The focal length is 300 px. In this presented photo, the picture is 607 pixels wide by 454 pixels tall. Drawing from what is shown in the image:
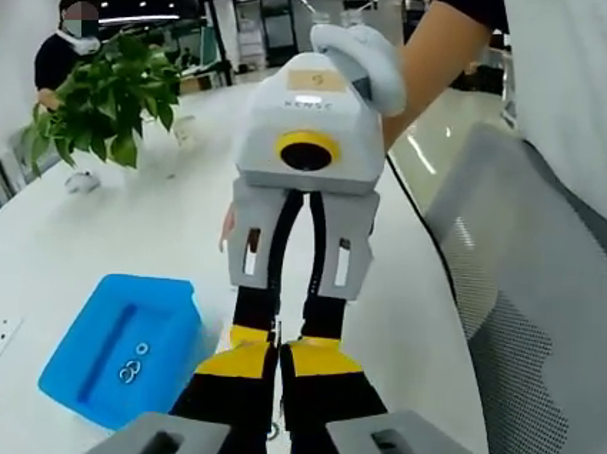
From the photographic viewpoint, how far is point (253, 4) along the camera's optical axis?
193.71 inches

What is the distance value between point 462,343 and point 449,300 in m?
0.057

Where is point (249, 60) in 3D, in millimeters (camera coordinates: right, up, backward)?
(-1096, 3518, -5611)

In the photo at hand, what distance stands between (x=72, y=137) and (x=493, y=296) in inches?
28.27

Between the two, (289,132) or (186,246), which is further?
(186,246)

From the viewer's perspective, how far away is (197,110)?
45.67 inches

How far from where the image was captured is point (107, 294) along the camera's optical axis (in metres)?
0.287

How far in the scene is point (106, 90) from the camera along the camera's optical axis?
42.1cm

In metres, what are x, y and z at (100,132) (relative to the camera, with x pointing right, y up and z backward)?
(-0.389, 0.180, -0.465)

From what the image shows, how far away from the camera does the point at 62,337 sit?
27.1cm

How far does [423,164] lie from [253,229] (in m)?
2.487

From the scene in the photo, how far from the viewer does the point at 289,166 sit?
13.7cm

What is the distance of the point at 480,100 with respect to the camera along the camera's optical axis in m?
4.030

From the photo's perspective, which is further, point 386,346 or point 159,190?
point 159,190

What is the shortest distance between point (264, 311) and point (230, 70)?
185.3cm

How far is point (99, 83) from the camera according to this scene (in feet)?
1.422

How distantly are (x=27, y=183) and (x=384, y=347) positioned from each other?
2556 mm

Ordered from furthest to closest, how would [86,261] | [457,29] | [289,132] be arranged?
[86,261] → [457,29] → [289,132]

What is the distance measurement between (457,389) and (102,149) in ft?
2.145

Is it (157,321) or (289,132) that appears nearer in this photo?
(289,132)

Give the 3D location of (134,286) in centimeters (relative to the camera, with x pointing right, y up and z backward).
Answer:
(-18.7, -7.0, -29.6)

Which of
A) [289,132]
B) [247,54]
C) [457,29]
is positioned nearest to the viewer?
[289,132]

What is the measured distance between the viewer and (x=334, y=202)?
0.555 feet
